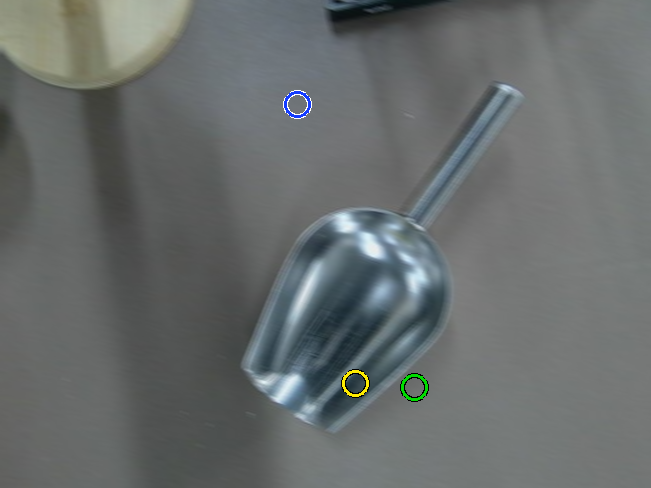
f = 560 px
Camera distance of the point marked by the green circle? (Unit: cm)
around 37.1 cm
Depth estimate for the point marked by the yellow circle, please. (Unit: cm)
around 35.4 cm
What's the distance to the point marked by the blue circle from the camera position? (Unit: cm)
around 38.3 cm
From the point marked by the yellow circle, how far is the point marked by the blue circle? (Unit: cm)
around 19.0 cm
